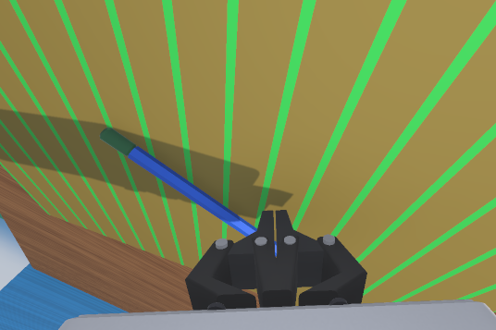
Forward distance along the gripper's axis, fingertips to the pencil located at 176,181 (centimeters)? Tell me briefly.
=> The pencil located at 176,181: 1.4cm.
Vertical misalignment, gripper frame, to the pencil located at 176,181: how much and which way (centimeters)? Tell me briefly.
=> About 1.9cm up.
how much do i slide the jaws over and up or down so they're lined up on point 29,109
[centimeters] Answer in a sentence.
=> The move is 12.9cm left and 5.2cm up.
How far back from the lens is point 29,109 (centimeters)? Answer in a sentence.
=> It's about 12.5cm away.
